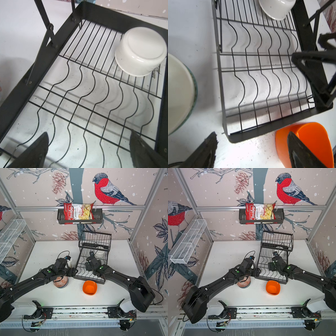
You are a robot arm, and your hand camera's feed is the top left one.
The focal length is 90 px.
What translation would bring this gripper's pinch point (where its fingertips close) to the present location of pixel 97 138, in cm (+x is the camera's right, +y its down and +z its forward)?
(2.4, 5.7, 10.3)

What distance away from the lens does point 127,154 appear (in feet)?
0.621

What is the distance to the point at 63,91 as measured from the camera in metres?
0.232

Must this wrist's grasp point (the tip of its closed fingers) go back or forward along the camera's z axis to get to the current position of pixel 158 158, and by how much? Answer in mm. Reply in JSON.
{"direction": "back", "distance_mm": 35}

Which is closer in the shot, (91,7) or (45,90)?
(45,90)

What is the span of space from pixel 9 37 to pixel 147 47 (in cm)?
39.2

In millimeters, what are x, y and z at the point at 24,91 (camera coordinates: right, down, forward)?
(-117, 15, 195)

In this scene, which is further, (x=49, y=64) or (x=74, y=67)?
(x=74, y=67)

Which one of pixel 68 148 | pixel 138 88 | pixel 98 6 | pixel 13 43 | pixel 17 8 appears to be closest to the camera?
pixel 68 148

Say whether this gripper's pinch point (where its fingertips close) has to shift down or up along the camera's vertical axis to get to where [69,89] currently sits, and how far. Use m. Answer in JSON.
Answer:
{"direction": "up", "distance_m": 0.037}

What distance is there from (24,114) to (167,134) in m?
0.292

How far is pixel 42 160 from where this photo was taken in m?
0.085

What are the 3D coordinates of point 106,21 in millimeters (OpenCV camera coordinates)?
(69, -174, 276)

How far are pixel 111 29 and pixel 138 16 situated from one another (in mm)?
167

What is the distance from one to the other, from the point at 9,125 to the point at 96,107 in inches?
6.94

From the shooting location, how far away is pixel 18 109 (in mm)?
200

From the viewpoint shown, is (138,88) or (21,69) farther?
(21,69)

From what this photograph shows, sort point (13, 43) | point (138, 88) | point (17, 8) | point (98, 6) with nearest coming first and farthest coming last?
1. point (138, 88)
2. point (98, 6)
3. point (13, 43)
4. point (17, 8)

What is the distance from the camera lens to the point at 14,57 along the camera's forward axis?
0.283 m

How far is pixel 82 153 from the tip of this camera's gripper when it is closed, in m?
0.126

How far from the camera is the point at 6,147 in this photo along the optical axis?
20.6cm

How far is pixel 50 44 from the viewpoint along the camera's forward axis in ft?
0.672

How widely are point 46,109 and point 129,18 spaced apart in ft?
0.989

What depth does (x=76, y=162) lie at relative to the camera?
18.7 cm

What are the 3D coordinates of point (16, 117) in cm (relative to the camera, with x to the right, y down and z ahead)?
(-13.4, 6.3, 19.9)

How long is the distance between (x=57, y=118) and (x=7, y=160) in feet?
0.385

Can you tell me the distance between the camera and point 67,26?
0.243 metres
